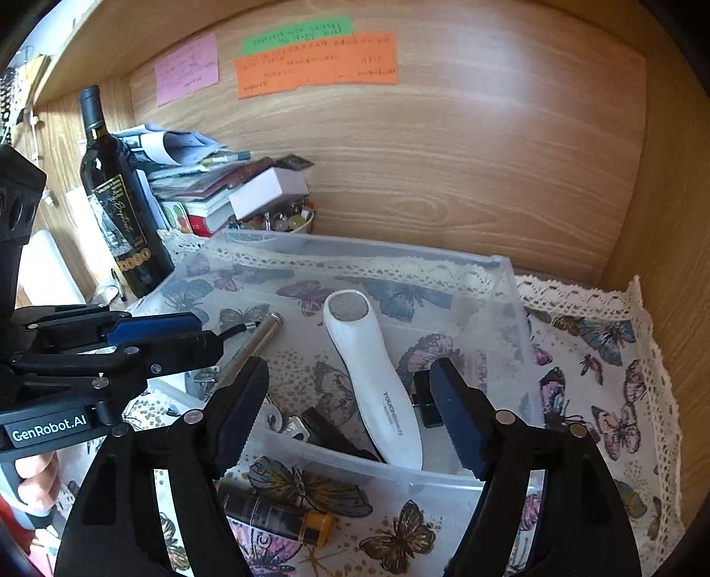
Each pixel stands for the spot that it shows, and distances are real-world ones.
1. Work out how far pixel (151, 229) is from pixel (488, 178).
It comes to 0.406 m.
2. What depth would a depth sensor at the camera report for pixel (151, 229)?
Maybe 0.269 m.
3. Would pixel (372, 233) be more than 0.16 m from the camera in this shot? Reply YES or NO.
YES
